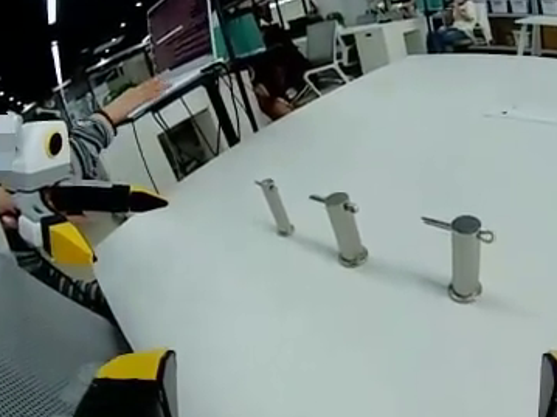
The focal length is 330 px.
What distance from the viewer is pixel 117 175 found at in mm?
1917

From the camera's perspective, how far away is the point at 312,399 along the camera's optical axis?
18.6cm

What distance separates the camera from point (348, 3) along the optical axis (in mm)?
5010

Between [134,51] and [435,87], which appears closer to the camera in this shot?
[435,87]

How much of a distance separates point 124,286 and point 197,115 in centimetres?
198.2

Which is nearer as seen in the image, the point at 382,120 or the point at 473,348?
the point at 473,348

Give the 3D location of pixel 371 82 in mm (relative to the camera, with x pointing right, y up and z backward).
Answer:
(240, 341, -816)

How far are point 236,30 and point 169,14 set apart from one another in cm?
115.5

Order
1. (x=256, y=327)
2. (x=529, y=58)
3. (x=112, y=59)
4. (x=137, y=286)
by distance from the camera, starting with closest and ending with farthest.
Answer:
(x=256, y=327) → (x=137, y=286) → (x=529, y=58) → (x=112, y=59)

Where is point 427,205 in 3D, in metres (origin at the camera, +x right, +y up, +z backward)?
(0.149, 0.003, -0.308)

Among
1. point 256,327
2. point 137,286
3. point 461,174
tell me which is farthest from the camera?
point 137,286

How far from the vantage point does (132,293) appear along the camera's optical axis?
0.36m

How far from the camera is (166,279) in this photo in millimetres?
359

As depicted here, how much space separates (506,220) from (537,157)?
0.14 m

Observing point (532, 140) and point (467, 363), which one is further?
point (532, 140)

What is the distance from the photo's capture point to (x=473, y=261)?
184mm

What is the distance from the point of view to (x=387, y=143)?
1.511 ft

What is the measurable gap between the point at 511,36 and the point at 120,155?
503.1cm

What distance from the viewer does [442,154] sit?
1.253 ft

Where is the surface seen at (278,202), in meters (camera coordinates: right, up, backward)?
(0.000, 0.006, -0.332)

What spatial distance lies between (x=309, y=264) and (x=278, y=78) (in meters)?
2.18

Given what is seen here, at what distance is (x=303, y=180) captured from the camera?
1.460 ft

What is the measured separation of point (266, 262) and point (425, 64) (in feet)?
2.83
